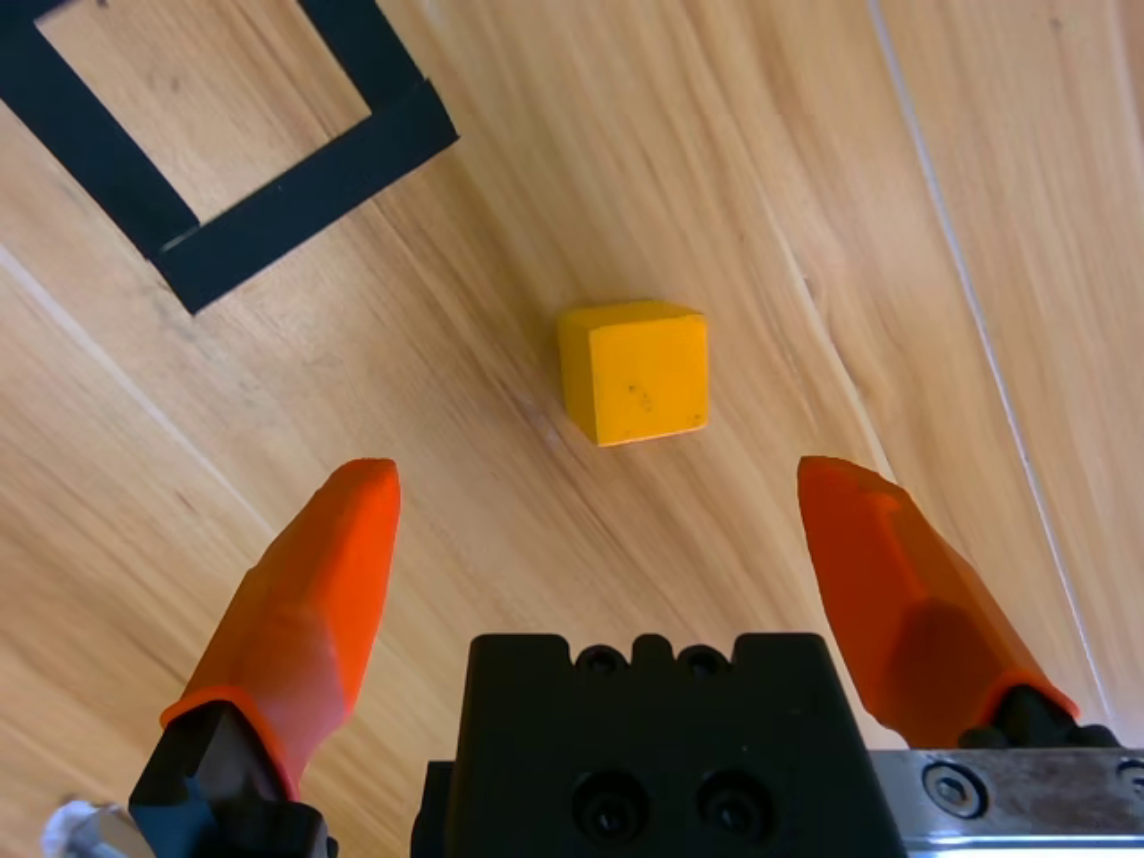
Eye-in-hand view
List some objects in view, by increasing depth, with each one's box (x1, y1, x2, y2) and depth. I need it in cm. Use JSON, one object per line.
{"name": "black tape square", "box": [0, 0, 458, 313], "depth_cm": 22.1}
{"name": "yellow cube", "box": [558, 300, 708, 447], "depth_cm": 22.5}

